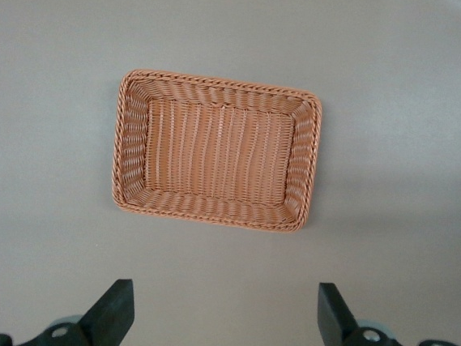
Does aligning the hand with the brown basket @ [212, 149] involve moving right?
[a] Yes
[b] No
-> [b] No
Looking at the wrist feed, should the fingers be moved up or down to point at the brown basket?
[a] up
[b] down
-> [a] up
